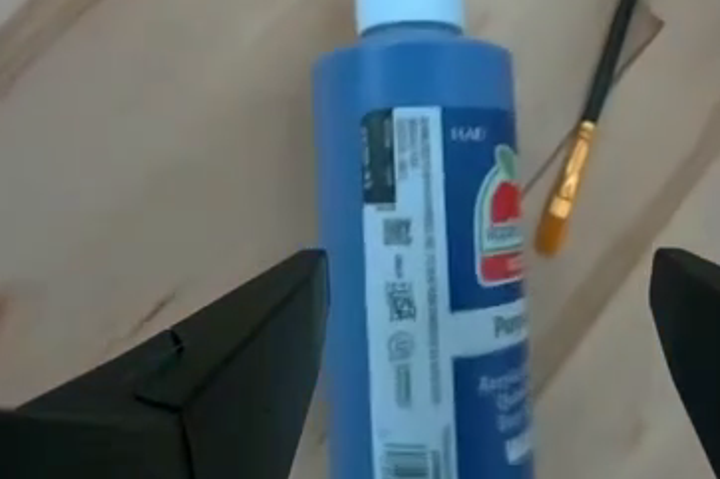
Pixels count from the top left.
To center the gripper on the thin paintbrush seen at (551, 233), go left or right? Right.
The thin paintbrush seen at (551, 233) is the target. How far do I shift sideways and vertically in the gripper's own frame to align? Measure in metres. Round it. 0.02 m to the right, then 0.03 m down.
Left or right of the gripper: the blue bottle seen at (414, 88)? Left.
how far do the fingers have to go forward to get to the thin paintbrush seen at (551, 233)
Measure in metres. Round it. 0.08 m.
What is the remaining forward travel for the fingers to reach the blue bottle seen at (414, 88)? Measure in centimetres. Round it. 4 cm.
